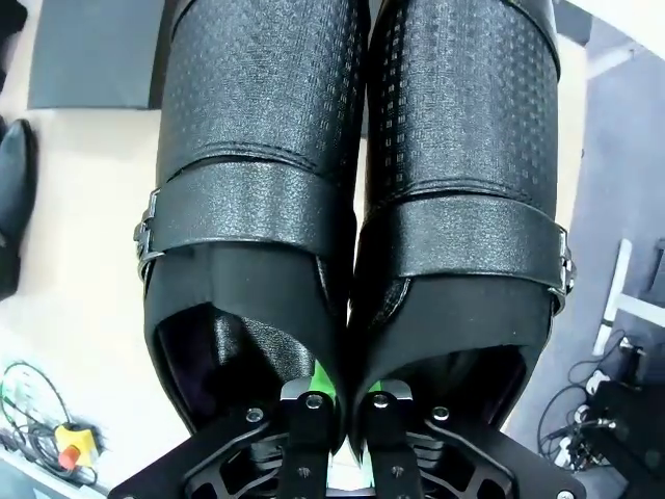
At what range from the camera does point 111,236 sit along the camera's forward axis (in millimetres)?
419

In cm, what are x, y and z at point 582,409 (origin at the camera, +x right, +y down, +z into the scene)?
(108.0, 66.1, 128.6)

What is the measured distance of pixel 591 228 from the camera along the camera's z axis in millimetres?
1217

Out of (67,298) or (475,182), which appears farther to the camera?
(67,298)

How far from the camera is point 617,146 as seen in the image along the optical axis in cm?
116.5

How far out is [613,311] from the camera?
48.38 inches

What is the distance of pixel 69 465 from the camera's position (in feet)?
1.653

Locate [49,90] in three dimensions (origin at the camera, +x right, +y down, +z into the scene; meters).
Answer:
(-0.353, -0.206, 0.337)

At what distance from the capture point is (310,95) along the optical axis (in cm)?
11.1

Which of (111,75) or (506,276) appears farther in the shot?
(111,75)

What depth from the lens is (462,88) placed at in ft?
0.347

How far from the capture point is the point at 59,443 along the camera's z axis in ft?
1.754

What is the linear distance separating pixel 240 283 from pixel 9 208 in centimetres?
51.4

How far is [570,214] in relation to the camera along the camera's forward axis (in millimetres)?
399

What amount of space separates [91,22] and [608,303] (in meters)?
1.741

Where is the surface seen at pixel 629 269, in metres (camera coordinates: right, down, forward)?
(1.234, 0.054, 1.227)

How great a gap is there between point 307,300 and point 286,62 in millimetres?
75

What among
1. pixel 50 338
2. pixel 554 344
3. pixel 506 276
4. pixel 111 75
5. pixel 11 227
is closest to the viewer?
pixel 506 276

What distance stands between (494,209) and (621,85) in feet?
5.611

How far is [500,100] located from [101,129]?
1.578 feet

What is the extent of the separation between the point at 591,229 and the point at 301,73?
4.923ft

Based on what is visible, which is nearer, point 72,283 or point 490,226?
point 490,226

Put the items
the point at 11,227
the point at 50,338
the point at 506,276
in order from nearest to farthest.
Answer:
the point at 506,276
the point at 11,227
the point at 50,338
